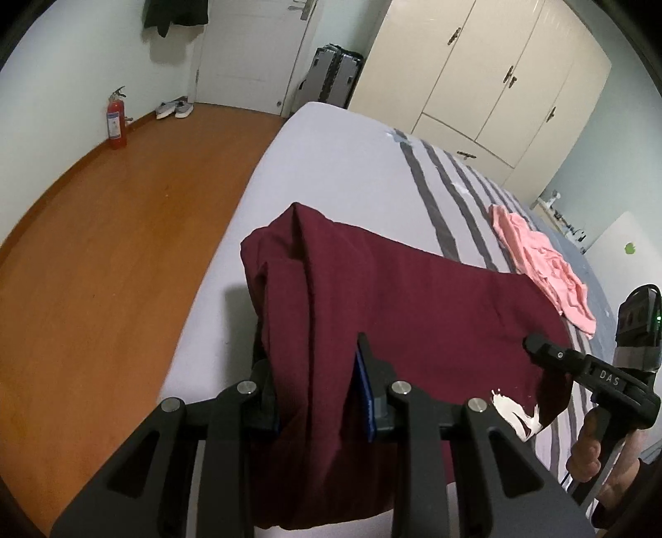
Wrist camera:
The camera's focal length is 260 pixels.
(1) I need the actual distance from the spot at (368, 395) to the bed at pixel (331, 173), not the on-screen one.
(1) 39.0cm (2) 18.1cm
Solution: 1
(2) How far do you reckon the maroon garment at pixel (414, 298) is from the spot at (307, 250)?
(1) 8.1cm (2) 3.8cm
Solution: 1
(3) Assess if the bed at pixel (331, 173) is at a larger distance from the camera than the maroon garment at pixel (414, 298).
(1) Yes (2) No
Solution: 1
